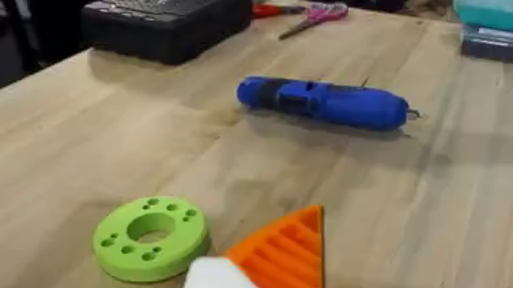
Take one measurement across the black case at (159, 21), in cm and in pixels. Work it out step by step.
Real size: about 26.0 cm
Edges: (82, 21), (249, 21)
Size in pixels = 249 - 82 = 167 px
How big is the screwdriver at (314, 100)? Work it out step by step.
Real size: about 22.3 cm
Edges: (237, 89), (417, 115)
Size in pixels = sqrt((417 - 237)^2 + (115 - 89)^2) = 182 px
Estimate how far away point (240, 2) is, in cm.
82.2
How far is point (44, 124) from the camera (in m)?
0.569
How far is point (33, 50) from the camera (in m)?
2.557
